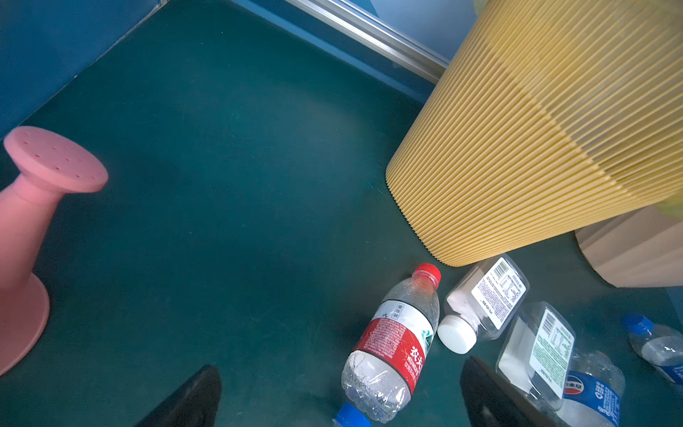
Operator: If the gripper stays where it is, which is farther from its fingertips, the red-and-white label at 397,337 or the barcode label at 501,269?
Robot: barcode label
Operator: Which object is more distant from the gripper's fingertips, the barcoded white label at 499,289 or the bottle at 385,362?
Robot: barcoded white label
